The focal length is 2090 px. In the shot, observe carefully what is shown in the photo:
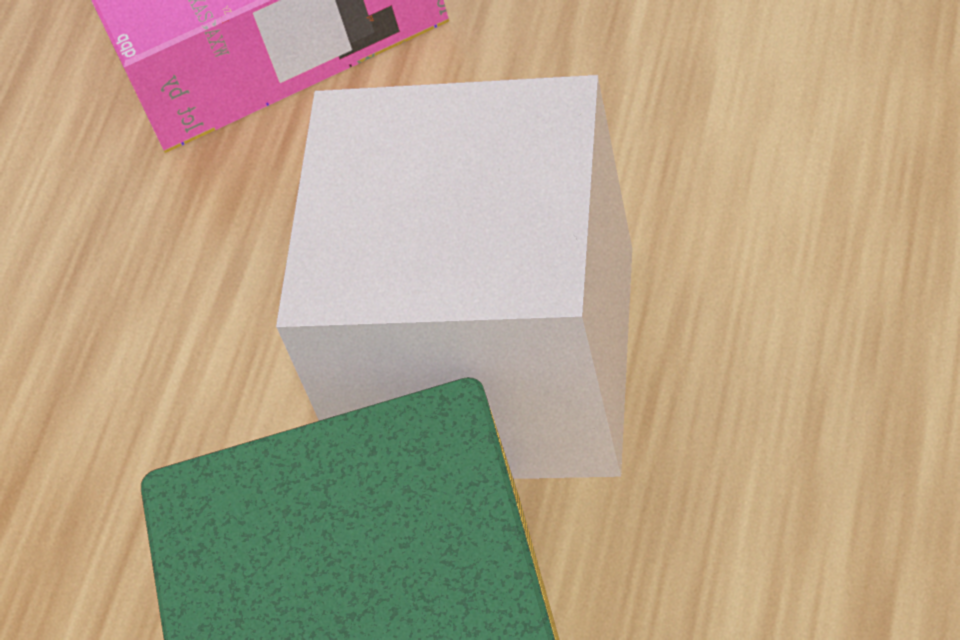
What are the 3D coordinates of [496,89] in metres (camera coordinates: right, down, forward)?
(0.003, -0.042, 0.377)

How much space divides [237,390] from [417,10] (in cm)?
9.6

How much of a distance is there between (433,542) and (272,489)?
0.031 m

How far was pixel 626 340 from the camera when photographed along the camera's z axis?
1.322 ft

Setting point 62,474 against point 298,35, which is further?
point 298,35

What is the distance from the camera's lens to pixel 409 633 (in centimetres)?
33.3

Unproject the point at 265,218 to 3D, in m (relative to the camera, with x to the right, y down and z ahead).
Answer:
(-0.045, -0.021, 0.439)

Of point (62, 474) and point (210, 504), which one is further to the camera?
point (62, 474)

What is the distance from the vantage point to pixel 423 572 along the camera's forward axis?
0.339 m

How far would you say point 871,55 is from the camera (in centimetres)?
43.5

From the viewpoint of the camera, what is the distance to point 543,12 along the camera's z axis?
458 mm

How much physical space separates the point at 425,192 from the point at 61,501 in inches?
3.96

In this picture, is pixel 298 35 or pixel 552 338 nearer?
pixel 552 338

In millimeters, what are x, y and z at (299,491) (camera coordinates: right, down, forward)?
(-30, 29, 352)

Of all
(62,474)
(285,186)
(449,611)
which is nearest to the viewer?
(449,611)

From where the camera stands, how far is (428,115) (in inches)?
14.83

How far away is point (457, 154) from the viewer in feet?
1.215

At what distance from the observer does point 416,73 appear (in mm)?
455

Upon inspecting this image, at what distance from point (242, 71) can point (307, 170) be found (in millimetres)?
78

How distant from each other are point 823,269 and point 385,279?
9.6cm

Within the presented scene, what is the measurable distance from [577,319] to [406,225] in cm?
3.7

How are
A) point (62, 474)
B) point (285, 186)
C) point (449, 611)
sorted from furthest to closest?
point (285, 186)
point (62, 474)
point (449, 611)

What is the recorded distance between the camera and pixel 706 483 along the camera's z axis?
15.12 inches
